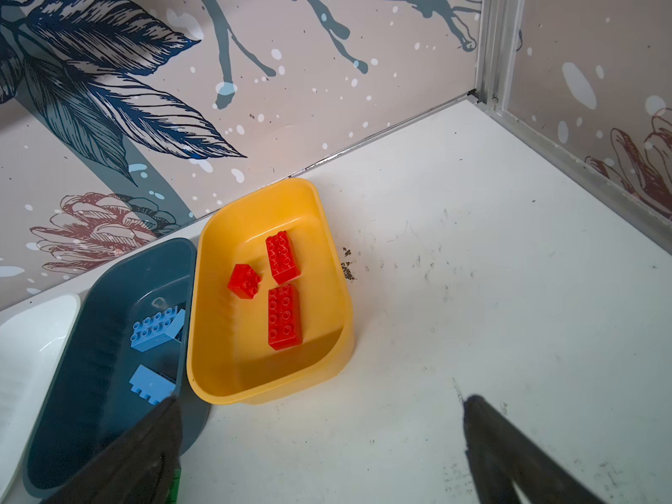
Comparing the spot at column 12, row 262 and the spot at column 214, row 265, the smaller distance from the camera belongs to the spot at column 214, row 265.
The depth of the spot at column 292, row 377 is 8.8 in.
The spot at column 522, row 402 and the spot at column 73, row 78 differ in depth, and the closer of them is the spot at column 522, row 402.
A string stretched from the spot at column 73, row 78 to the spot at column 522, row 402 would measure 23.8 in.
The estimated depth of the spot at column 40, row 112 from the camera is 14.5 in.
From the viewpoint of this photo, the spot at column 577, row 411 is 8.7 in away.
The distance separating the spot at column 40, row 112 and the spot at column 214, row 265 is roughly 12.6 in.
The distance of the spot at column 577, row 411 from the spot at column 292, row 377 is about 8.5 in.
